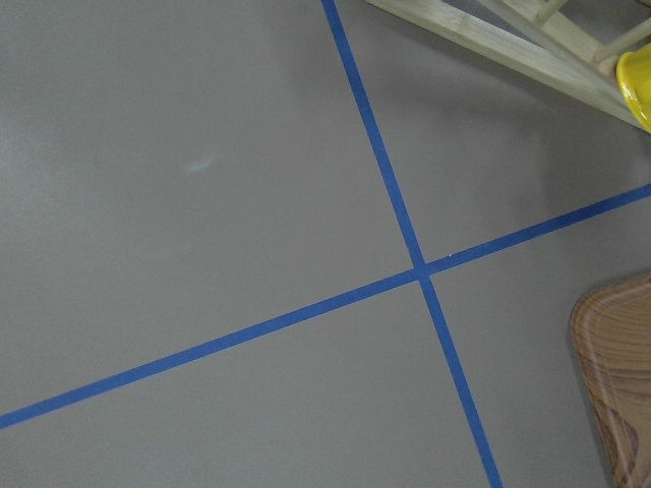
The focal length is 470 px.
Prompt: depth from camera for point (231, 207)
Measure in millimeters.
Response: 384 millimeters

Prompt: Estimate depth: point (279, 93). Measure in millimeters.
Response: 386 millimeters

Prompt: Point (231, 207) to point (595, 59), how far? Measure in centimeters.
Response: 29.7 centimeters

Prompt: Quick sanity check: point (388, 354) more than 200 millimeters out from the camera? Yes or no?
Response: yes

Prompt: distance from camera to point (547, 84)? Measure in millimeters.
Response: 395 millimeters

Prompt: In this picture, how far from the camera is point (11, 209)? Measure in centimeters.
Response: 37.7 centimeters

